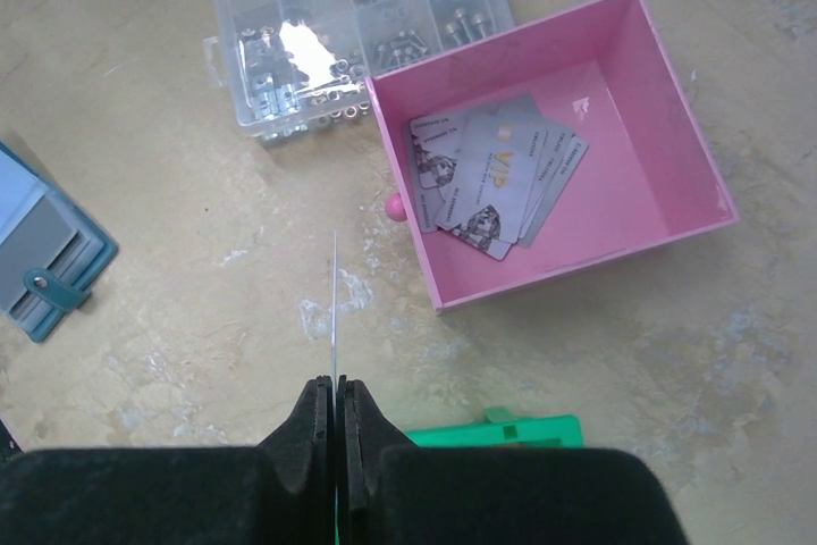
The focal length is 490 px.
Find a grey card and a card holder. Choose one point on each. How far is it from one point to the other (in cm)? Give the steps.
Grey card: at (574, 153), depth ≈ 34.4 cm
Card holder: at (3, 221), depth ≈ 40.0 cm
Offset in the image plane ≈ 44.4 cm
Depth offset = 40.0 - 34.4 = 5.6 cm
Straight-line distance = √(offset in the image plane² + depth offset²) = √(44.4² + 5.6²) = 44.8 cm
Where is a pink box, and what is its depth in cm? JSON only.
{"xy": [645, 198], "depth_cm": 33.3}
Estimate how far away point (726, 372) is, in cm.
31.4
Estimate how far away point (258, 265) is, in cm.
37.9
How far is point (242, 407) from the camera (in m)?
0.37
